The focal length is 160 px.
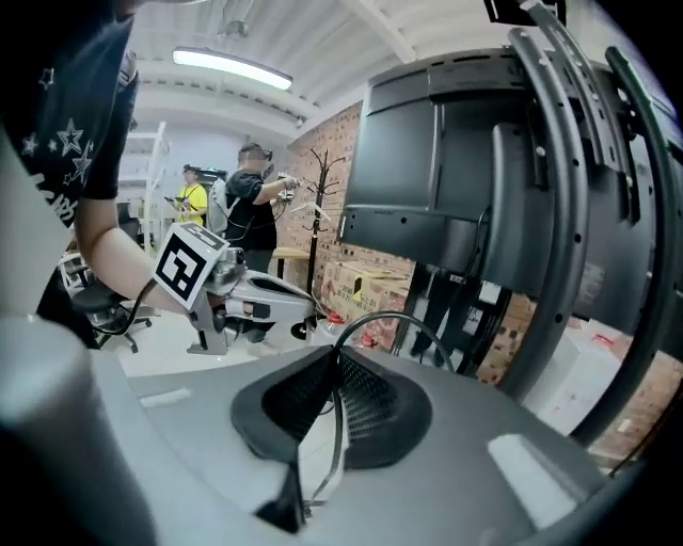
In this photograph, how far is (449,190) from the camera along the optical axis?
0.877 feet

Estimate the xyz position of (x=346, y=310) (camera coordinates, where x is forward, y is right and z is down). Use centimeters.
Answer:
(90.3, 3.3, 24.0)

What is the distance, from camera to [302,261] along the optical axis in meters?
2.01

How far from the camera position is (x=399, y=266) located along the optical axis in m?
1.05

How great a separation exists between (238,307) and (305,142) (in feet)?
8.37

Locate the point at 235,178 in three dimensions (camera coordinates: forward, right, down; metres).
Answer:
(0.829, -0.651, -0.559)

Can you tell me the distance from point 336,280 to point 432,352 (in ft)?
2.03

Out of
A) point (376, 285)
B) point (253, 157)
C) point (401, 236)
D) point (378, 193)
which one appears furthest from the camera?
point (253, 157)

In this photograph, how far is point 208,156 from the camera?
338.6cm

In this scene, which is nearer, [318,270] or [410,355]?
[410,355]

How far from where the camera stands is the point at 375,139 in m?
0.39

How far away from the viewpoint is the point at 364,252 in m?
1.27

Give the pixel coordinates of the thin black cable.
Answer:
(397,315)

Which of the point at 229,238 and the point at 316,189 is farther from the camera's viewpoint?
the point at 316,189

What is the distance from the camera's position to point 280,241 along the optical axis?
2.50 meters

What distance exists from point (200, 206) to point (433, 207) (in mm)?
2801

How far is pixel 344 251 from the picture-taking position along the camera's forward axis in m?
1.44

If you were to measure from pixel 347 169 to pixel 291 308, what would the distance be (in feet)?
5.13
